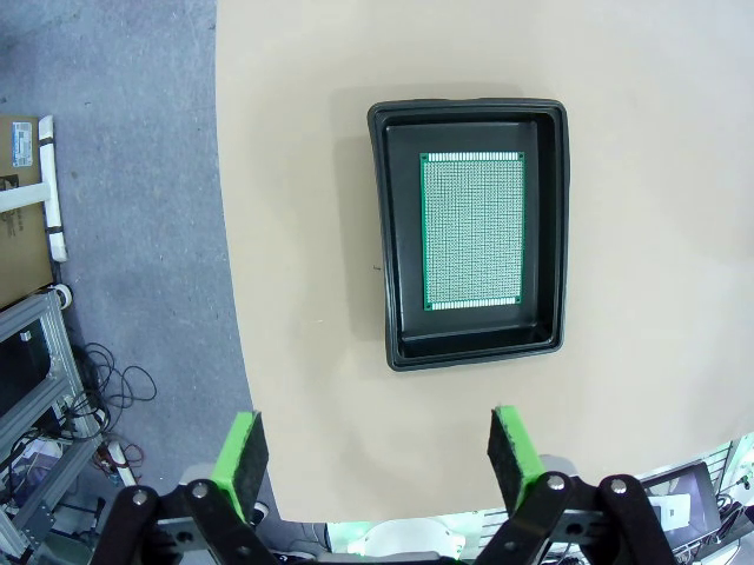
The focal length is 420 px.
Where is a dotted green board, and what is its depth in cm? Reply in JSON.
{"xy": [473, 191], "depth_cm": 30.3}
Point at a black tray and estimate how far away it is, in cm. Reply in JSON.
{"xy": [438, 338], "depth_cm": 33.3}
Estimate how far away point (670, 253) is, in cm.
32.6
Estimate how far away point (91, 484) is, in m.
1.521
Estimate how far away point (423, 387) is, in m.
0.354
